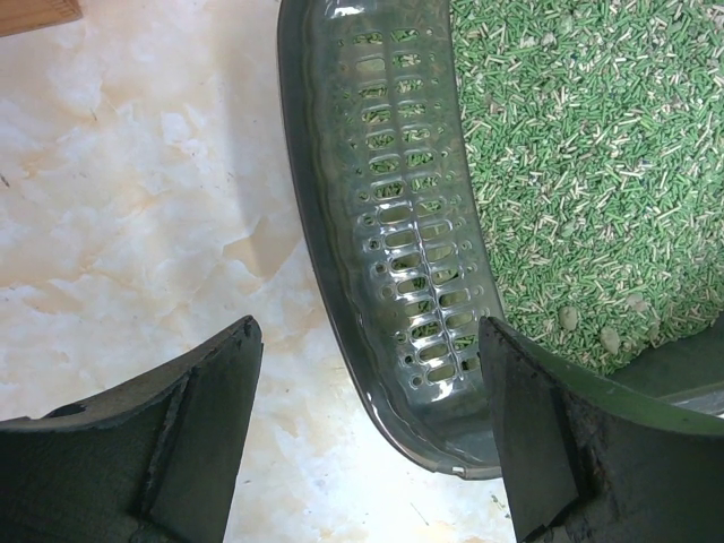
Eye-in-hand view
In this picture, how far from the camera is point x=46, y=218 in inches? A rough figure will do.
9

Where along the depth axis is point x=412, y=112, counting from the camera in inches? A rough figure will do.
7

Which of these is closer to the viewer: point x=484, y=145 or point x=98, y=422?
point x=98, y=422

What depth does the camera see point x=51, y=121 at in inches? A rough figure will do.
9

How far off is point x=27, y=23 from whoever took this picture in inches? A rough figure will do.
8

